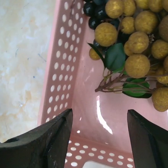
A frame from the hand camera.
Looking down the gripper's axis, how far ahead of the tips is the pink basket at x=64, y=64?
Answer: Roughly 0.08m.
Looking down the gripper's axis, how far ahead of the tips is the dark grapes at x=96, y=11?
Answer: Roughly 0.13m.
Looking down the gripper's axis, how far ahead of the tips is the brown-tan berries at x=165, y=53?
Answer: Roughly 0.05m.
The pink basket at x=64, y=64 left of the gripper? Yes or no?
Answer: yes
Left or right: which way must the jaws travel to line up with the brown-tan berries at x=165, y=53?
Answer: right
